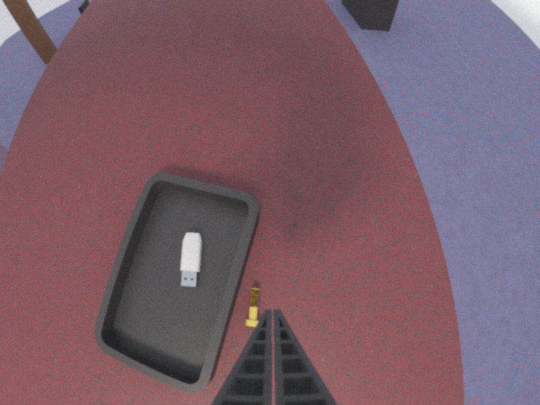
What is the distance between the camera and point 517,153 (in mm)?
1241

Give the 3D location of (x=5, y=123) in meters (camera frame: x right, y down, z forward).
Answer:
(-2.441, -0.731, 1.482)

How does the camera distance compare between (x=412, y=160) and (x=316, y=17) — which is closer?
(x=412, y=160)

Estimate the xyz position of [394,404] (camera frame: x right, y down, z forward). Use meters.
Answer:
(0.099, 0.162, 0.151)

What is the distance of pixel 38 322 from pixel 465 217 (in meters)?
1.53

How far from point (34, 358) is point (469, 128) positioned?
199.8 cm

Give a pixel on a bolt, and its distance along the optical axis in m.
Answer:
[253,309], 0.179 m

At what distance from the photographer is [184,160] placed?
0.23 meters

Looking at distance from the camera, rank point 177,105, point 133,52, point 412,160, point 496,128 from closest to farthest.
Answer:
point 412,160 < point 177,105 < point 133,52 < point 496,128

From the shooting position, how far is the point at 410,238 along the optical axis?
0.20m

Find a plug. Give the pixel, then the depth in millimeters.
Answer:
(190, 259), 190 millimeters

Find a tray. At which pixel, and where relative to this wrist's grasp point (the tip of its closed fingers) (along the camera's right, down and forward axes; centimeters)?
[151,280], offset (-9.7, 0.5, 6.9)

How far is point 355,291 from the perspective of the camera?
189 millimetres

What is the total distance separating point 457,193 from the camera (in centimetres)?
113.8

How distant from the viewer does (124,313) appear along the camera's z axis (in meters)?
0.18

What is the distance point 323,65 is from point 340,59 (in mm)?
27

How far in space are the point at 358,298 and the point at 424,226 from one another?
3.49 inches

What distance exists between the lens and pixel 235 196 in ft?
0.66

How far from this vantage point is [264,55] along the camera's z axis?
290mm

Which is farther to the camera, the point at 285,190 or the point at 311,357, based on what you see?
the point at 285,190
